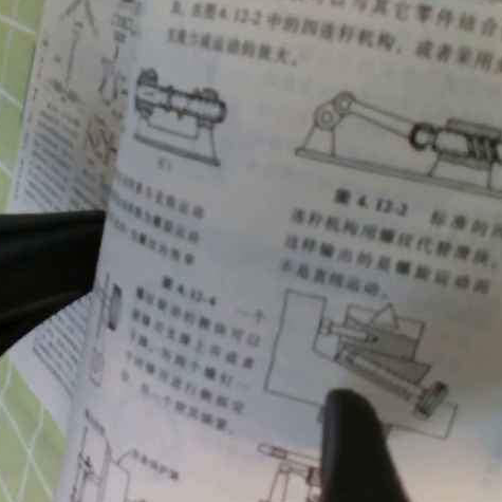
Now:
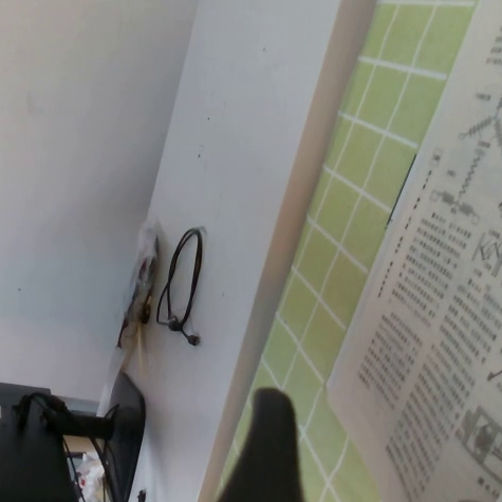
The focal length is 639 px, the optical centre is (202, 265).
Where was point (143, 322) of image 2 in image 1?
out of view
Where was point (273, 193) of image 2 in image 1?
out of view
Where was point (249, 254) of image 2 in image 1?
out of view
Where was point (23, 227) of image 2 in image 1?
out of view
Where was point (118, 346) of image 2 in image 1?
out of view
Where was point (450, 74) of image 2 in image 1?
out of view
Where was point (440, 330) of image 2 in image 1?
hidden
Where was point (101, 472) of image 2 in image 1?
out of view
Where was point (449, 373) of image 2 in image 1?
hidden
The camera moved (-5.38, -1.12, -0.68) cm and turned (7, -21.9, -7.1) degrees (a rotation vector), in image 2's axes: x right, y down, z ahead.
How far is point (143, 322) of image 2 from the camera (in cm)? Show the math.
Match in image 1: out of view, so can't triangulate
Estimated depth ≈ 93.4 cm
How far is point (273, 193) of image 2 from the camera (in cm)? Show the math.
Match in image 1: out of view, so can't triangulate
Estimated depth ≈ 55.8 cm
